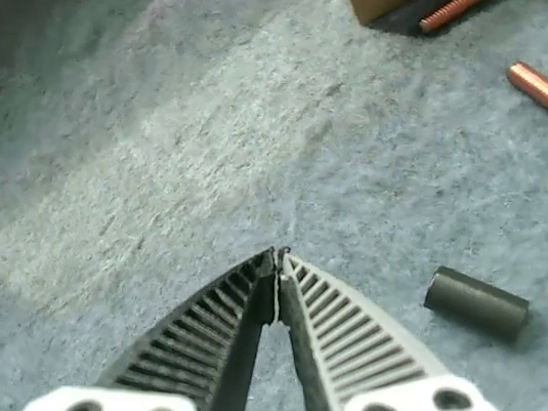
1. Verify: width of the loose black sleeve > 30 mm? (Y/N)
N
